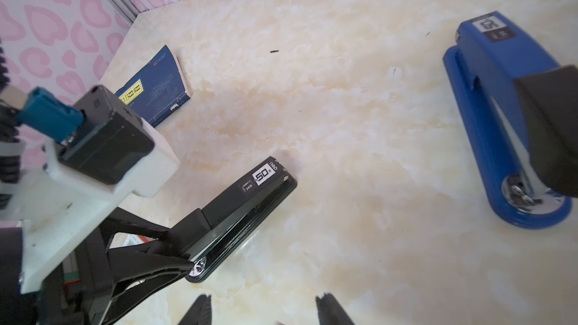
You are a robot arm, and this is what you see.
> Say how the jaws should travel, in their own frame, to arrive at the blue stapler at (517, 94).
Right by 153 mm, up by 71 mm, forward by 76 mm.
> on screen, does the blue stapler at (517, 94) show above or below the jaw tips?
Above.
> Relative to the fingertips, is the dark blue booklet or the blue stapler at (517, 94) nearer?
The blue stapler.
